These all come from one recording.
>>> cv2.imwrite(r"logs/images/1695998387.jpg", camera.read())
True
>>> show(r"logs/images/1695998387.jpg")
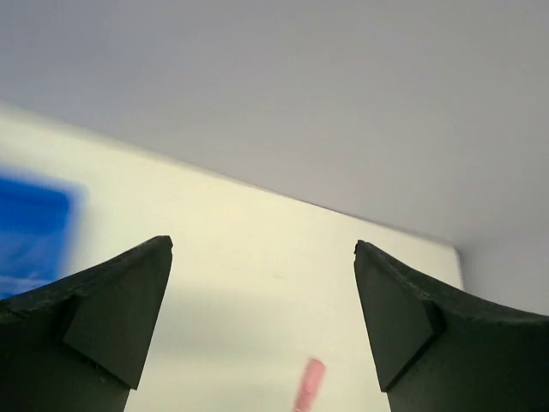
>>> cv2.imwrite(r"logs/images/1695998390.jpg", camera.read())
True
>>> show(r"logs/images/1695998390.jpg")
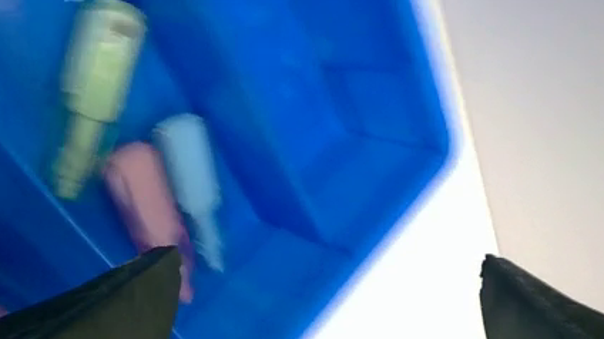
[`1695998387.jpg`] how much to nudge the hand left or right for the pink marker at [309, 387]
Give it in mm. The lateral offset of the pink marker at [309, 387] from the gripper fingertips is 59 millimetres to the right.
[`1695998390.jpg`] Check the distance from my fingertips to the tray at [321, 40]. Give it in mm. Measured at the fingertips, my distance to the tray at [321, 40] is 186 millimetres.
